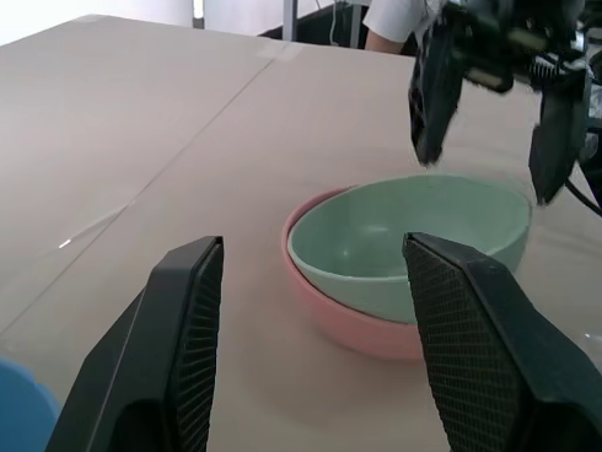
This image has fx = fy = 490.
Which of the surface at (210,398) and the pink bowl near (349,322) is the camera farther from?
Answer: The pink bowl near (349,322) sits farther back.
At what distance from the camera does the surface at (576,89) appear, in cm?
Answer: Looks like 25.6cm.
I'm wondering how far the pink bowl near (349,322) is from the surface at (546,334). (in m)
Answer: About 0.194m, straight-line.
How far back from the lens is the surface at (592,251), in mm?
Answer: Looks like 393mm.
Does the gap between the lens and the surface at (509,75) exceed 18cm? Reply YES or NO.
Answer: YES.
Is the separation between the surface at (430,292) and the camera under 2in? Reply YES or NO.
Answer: NO.
